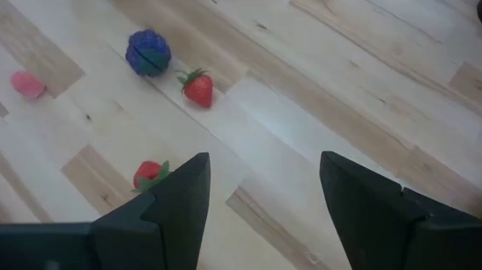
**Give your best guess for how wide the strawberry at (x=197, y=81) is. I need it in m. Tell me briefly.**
From the image, the width of the strawberry at (x=197, y=81) is estimated at 0.033 m.

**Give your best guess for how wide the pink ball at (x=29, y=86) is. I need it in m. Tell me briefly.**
From the image, the width of the pink ball at (x=29, y=86) is estimated at 0.023 m.

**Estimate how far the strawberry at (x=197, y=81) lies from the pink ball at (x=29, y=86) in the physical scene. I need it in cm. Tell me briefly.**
The pink ball at (x=29, y=86) and the strawberry at (x=197, y=81) are 19.1 cm apart.

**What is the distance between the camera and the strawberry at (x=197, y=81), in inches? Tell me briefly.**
In this image, the depth of the strawberry at (x=197, y=81) is roughly 12.1 in.

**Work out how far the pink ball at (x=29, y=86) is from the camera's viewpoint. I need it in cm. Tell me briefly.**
The distance from the camera to the pink ball at (x=29, y=86) is 31.8 cm.

